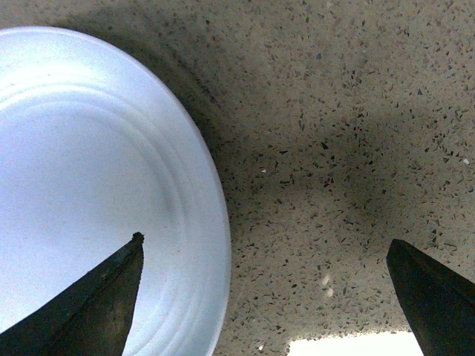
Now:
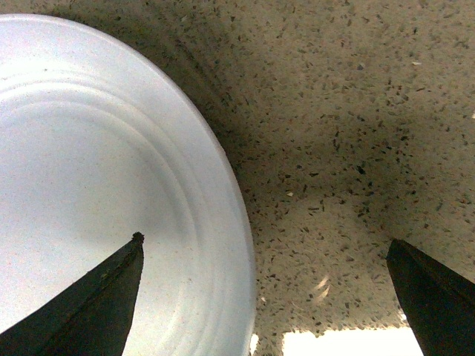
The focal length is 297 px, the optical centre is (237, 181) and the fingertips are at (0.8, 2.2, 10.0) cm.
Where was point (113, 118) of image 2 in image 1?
[110, 114]
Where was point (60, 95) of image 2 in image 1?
[61, 96]
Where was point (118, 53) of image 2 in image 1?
[113, 57]
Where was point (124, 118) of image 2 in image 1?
[120, 114]
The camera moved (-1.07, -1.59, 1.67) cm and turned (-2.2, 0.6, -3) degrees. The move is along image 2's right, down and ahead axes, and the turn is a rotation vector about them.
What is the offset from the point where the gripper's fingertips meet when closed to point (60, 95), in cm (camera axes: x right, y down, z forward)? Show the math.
Same point in image 1: (61, 96)
Lens distortion: small
Corrected for the turn = (61, 96) rotated by (2.2, -0.6, 3) degrees = (60, 74)
Disparity in y = 74 − 95 = -21 px
Pixels from centre = 74 − 181 = -107 px
Depth = (focal length × move down − pixels from centre × move ahead) / disparity = (297 × (-1.59) − (-107) × 1.67) / (-21) = (-472.23 − (-178.69)) / (-21) = -293.54 / (-21) = 14.0 cm
Right of the camera ≈ -8.5 cm
Down from the camera ≈ -4.1 cm
From the fingertips = (right, down, depth) − fingertips = (-8.5, -4.1, 14.0) − (0.8, 2.2, 10.0) = (-9.3, -6.3, 4.0) cm
Between the fingers? no
